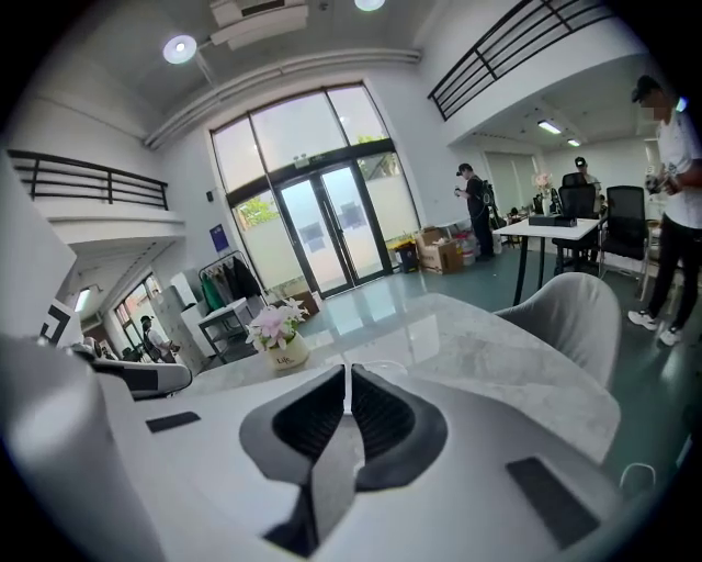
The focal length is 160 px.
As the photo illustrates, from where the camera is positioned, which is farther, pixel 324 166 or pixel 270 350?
pixel 324 166

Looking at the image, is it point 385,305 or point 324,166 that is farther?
point 324,166

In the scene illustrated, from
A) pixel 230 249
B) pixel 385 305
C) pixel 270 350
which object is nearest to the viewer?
pixel 270 350

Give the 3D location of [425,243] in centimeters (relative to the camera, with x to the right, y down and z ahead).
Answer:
(129.6, -73.3, 269.5)

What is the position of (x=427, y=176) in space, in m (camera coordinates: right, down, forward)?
(1.530, -2.179, 2.785)

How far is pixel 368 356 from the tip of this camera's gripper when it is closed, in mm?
338

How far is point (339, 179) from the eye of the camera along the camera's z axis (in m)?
2.877

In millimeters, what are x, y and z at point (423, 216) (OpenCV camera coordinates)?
(1462, -1365, 3007)

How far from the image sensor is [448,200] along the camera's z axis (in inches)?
114.72

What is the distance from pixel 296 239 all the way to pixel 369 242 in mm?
1397

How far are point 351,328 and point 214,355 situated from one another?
3.400 m

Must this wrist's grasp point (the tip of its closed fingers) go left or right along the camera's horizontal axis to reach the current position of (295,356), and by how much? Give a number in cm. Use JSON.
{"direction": "left", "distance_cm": 15.6}

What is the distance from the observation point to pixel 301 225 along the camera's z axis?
116.78 inches

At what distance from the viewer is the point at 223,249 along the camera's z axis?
8.264 ft

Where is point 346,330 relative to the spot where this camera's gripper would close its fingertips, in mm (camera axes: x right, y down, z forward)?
(-9, 108, 462)

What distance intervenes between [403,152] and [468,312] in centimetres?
358.8

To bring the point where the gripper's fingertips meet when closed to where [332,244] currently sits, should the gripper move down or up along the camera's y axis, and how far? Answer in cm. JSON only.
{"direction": "up", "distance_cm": 83.6}

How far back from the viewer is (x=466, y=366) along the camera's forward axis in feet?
0.886

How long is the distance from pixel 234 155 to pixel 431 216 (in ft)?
13.629

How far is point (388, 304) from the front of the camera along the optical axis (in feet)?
7.375

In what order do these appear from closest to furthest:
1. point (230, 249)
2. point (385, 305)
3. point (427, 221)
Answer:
point (385, 305) < point (230, 249) < point (427, 221)

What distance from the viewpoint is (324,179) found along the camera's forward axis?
2831 millimetres

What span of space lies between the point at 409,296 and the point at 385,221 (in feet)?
5.650

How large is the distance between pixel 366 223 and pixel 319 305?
5.942 feet

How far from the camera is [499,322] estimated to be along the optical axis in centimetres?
32.4

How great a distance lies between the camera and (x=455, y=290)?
1.953m
